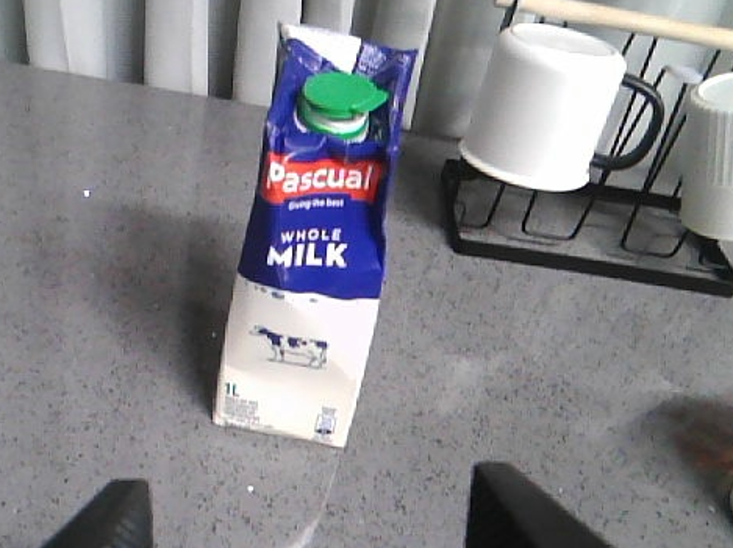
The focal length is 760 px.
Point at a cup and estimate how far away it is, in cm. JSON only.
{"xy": [555, 78], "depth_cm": 49.3}
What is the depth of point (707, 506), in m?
0.440
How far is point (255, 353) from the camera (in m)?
0.379
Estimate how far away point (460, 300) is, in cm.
55.1
